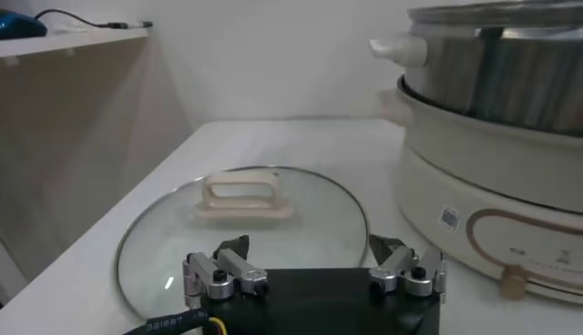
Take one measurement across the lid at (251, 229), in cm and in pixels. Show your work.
Physical size ≈ 28.6 cm
Opposite edges: (115, 264), (357, 202)
Apparent size = sqrt((357 - 115)^2 + (264 - 202)^2) = 250 px
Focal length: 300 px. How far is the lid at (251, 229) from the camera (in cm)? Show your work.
Distance = focal length * physical size / apparent size = 300 * 28.6 / 250 = 34.3 cm
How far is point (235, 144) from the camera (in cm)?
58.1
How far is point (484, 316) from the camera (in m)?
0.24
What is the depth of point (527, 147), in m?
0.20
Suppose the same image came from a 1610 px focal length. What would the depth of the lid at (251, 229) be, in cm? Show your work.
Distance = focal length * physical size / apparent size = 1610 * 28.6 / 250 = 184.2 cm
